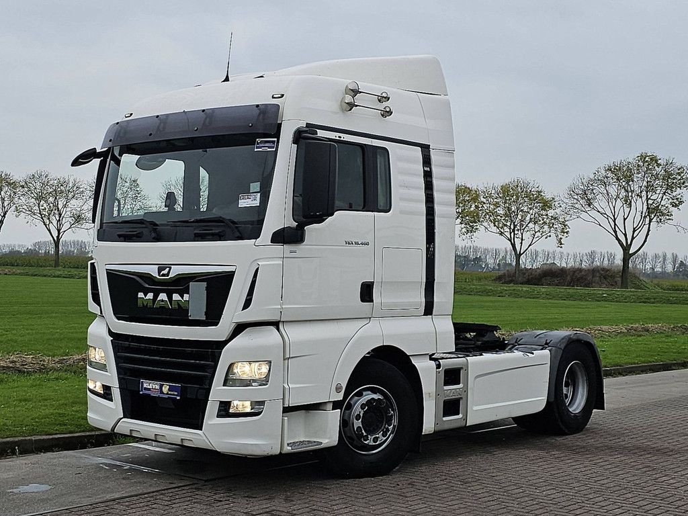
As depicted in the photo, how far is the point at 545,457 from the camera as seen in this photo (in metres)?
9.03

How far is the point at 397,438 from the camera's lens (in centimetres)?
807

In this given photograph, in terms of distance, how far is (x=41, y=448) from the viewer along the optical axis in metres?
8.88

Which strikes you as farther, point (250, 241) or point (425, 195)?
point (425, 195)

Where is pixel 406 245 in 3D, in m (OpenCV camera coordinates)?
(0.56, -0.11, 8.28)

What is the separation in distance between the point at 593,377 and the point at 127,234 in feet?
19.0

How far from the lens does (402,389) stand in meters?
8.14

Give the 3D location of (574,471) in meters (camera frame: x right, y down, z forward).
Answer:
(2.06, 1.92, 8.30)

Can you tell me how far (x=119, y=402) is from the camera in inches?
306

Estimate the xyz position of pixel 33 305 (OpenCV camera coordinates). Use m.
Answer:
(-9.80, 1.49, 29.22)

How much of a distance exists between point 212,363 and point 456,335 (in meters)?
3.72

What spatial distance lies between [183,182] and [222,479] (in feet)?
8.21

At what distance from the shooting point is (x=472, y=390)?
8.88 metres

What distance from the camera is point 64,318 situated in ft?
79.3

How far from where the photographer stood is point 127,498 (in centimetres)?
704

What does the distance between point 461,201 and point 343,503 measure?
7155 centimetres

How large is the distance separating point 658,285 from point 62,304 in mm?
57657

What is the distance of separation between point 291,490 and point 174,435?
1.03 metres

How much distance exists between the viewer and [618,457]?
8.96m

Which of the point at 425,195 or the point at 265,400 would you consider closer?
the point at 265,400
